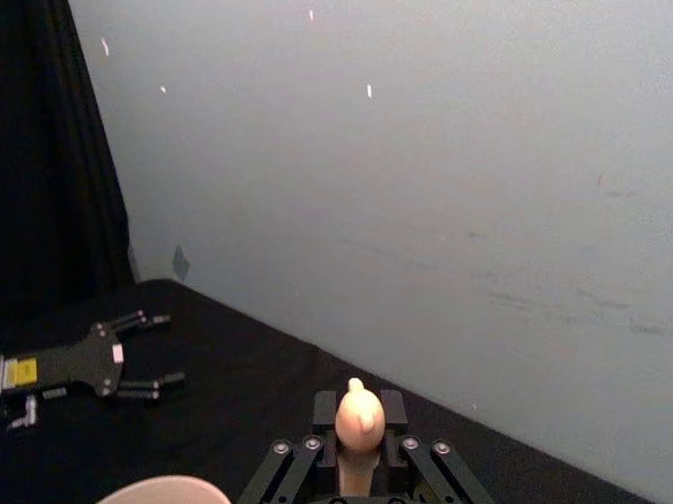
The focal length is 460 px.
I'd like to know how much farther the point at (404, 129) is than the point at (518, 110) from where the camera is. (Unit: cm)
8.1
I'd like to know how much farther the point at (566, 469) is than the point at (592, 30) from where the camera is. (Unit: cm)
10.0
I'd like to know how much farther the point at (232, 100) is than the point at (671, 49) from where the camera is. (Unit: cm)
33.1
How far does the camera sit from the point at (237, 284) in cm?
78.3
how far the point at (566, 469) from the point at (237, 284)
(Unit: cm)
54.8
